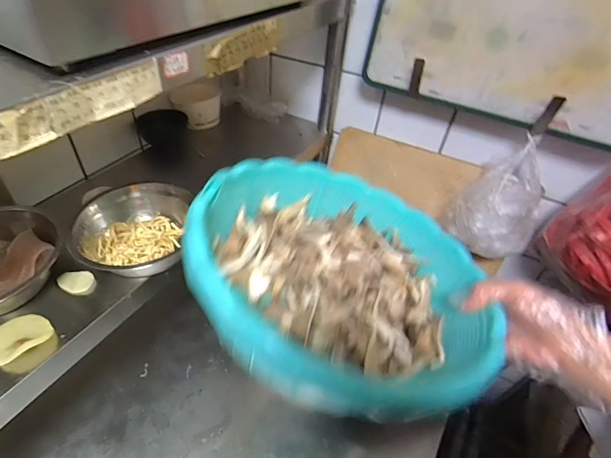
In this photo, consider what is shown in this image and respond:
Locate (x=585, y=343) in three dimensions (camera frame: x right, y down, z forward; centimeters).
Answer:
(23.1, 9.5, 32.2)

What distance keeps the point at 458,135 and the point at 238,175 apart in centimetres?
54.7

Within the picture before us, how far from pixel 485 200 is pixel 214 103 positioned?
61.0 cm

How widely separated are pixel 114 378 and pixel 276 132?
2.093 ft

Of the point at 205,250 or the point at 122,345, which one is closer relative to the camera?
the point at 205,250

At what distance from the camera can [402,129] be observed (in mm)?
829

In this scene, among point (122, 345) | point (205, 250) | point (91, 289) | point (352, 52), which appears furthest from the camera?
point (352, 52)

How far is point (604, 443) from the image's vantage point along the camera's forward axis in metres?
0.631

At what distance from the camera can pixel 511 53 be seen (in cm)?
62.3

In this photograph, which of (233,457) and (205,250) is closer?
(205,250)

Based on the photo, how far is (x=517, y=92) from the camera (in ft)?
2.107

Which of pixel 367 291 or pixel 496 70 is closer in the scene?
pixel 367 291

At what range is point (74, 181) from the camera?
2.206 feet

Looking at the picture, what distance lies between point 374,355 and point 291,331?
85 millimetres

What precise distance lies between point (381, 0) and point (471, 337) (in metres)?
0.610

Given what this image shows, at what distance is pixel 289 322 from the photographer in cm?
37.6

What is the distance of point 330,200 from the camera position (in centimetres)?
50.2

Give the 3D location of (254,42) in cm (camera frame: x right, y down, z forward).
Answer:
(-7.3, -26.0, 48.8)

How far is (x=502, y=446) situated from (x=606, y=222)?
74.4 centimetres

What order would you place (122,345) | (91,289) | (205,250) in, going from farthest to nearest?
(122,345)
(91,289)
(205,250)

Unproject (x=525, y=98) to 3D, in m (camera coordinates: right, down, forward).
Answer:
(0.365, -0.219, 0.637)

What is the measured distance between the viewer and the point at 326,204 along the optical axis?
501mm

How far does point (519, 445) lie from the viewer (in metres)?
0.975
